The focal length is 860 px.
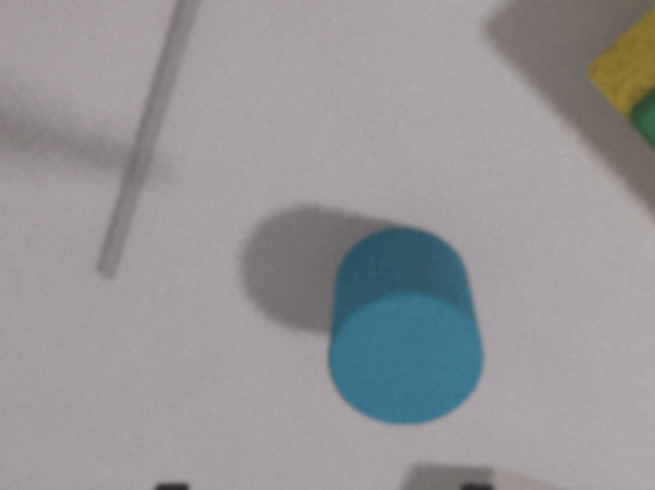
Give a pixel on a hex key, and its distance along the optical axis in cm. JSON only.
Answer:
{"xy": [171, 61], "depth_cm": 19.4}

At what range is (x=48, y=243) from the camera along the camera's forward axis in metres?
0.219

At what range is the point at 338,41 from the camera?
19.3cm

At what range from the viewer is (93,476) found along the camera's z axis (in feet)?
0.821

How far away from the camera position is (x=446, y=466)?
0.797 ft

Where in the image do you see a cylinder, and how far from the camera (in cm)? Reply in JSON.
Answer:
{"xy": [403, 328], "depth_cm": 18.5}

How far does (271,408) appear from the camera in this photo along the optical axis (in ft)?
0.779

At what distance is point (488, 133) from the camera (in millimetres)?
201
